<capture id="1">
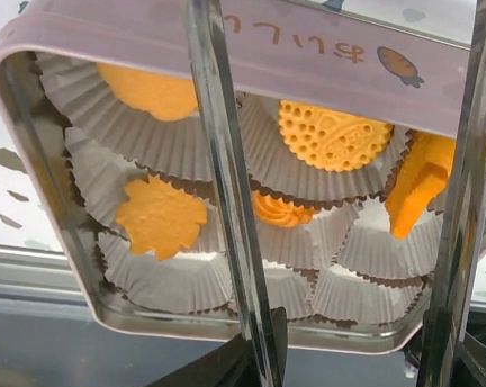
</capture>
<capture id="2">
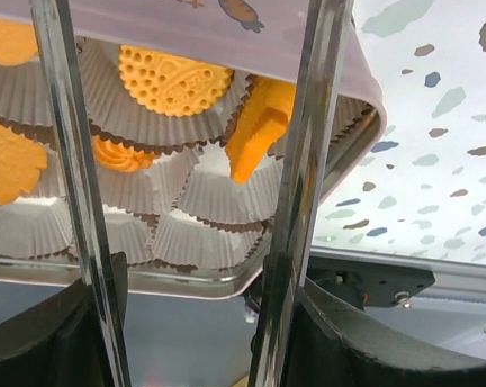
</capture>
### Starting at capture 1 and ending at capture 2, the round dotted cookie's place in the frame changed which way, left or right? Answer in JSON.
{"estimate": "left"}

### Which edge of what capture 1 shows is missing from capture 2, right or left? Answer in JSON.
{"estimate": "left"}

